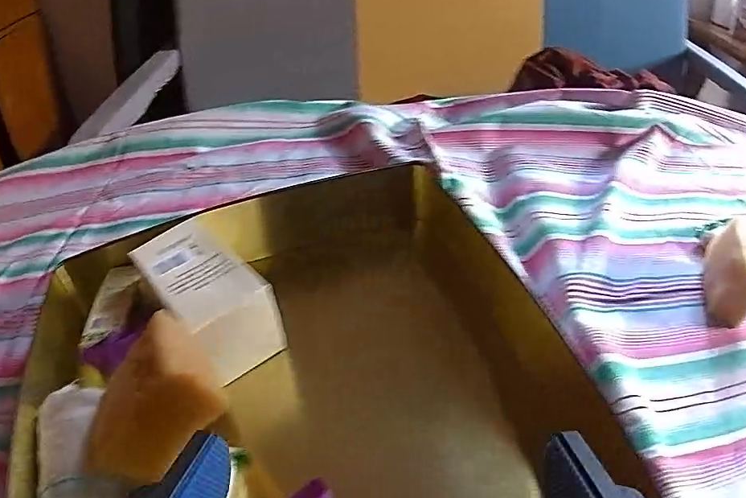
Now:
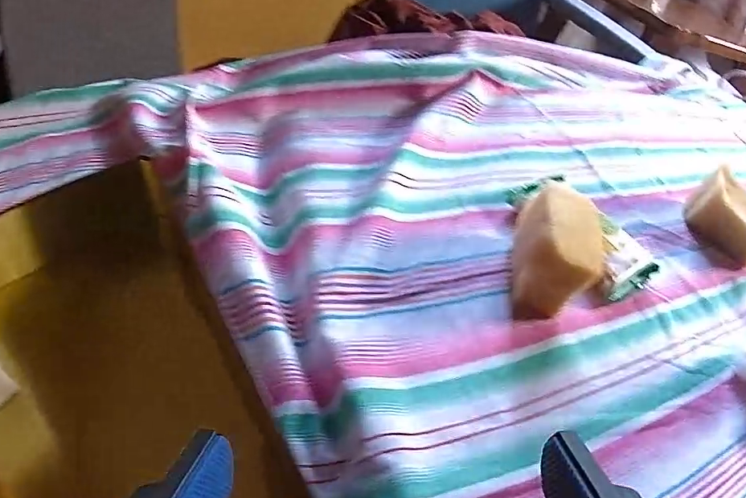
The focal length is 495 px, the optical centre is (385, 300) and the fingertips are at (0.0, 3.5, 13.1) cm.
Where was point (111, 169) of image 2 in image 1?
[372, 172]
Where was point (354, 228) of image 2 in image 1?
[587, 243]
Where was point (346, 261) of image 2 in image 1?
[585, 267]
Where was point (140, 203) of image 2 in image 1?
[401, 205]
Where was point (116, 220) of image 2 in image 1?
[371, 218]
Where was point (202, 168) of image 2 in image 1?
[454, 182]
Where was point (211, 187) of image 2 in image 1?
[464, 198]
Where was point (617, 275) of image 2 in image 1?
out of view
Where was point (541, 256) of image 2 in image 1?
[734, 273]
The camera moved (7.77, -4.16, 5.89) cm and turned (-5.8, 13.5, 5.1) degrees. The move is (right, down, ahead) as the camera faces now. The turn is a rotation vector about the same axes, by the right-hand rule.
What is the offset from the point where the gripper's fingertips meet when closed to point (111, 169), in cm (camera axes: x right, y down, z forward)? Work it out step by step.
Match in image 1: (372, 172)
Lens distortion: too large to triangulate
Estimated depth ≈ 25.2 cm
Right of the camera ≈ -16.1 cm
Down from the camera ≈ -7.7 cm
From the fingertips = (right, down, depth) - fingertips = (-16.1, -7.7, 25.2) - (0.0, 3.5, 13.1) = (-16.1, -11.2, 12.1) cm
Would closing now pinch that exact spot? no
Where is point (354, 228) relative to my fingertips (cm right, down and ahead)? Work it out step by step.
Match in image 1: (587, 243)
Lens distortion: too large to triangulate
Estimated depth ≈ 29.5 cm
Right of the camera = (x - centre x) * depth / focal length = (354 - 385) * 29.5 / 495 = -1.8 cm
Down from the camera = (y - centre y) * depth / focal length = (228 - 300) * 29.5 / 495 = -4.3 cm
From the fingertips = (right, down, depth) - fingertips = (-1.8, -4.3, 29.5) - (0.0, 3.5, 13.1) = (-1.8, -7.8, 16.4) cm
Would closing now pinch that exact spot? no
